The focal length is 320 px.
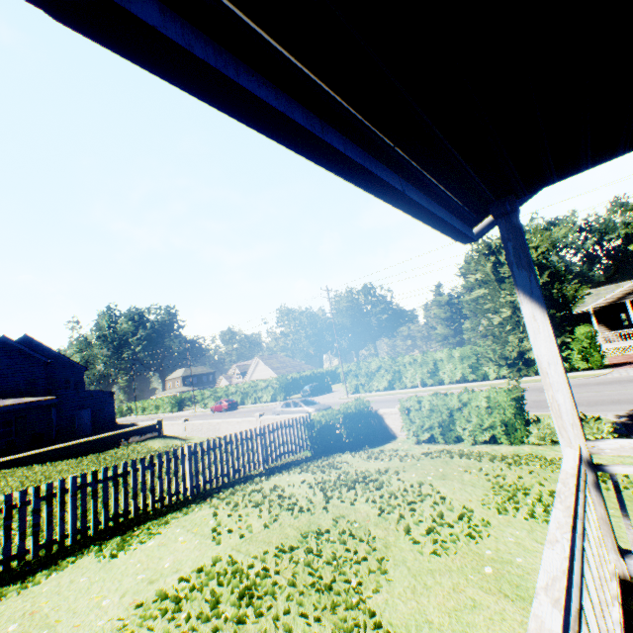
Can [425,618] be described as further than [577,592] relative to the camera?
Yes

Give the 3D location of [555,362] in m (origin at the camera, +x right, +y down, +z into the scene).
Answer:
(2.23, 0.43, 2.95)

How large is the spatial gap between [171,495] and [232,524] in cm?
284

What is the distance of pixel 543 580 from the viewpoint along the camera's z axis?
139 centimetres

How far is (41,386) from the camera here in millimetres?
26984

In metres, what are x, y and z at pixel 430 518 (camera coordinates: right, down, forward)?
(1.85, 3.27, 5.11)

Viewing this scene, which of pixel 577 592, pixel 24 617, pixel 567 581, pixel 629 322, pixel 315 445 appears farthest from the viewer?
pixel 629 322

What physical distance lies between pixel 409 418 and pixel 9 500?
456 inches

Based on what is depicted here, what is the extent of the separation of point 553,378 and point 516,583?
2721 mm

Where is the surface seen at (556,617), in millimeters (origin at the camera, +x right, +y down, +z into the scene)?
(910, 1143, 1201)

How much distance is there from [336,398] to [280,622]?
31.2 metres

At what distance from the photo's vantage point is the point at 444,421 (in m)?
11.5

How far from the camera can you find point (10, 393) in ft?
83.7

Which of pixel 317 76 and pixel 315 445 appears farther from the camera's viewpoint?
pixel 315 445

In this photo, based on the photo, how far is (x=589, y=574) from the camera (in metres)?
1.94

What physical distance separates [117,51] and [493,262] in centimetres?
1121

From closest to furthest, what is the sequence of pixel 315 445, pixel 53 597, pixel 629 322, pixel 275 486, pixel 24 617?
pixel 24 617, pixel 53 597, pixel 275 486, pixel 315 445, pixel 629 322

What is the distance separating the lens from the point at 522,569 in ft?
13.1

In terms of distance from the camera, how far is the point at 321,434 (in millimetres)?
11602

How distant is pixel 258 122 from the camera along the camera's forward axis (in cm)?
153

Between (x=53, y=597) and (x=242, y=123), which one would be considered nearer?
(x=242, y=123)

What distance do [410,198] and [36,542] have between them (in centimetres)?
831

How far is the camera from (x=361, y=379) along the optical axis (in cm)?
3400
